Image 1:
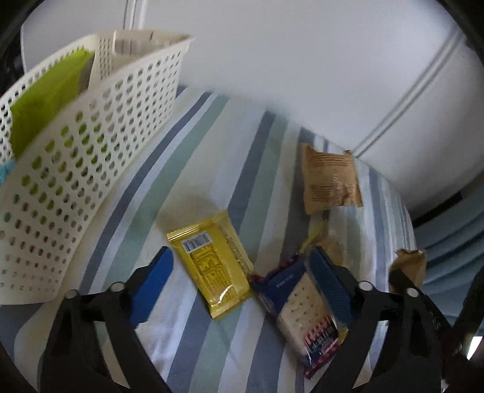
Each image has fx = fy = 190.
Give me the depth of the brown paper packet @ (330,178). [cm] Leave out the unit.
18.4
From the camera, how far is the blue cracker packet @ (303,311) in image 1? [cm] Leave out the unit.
12.2
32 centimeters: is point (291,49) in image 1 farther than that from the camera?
No
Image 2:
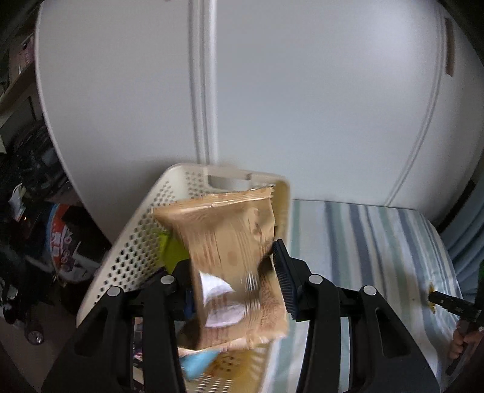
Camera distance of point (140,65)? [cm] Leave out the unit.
20.4
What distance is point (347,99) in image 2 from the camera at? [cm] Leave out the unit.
22.6
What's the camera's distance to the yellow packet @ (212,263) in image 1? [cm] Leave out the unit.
13.2
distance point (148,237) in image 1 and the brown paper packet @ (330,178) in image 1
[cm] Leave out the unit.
18.5
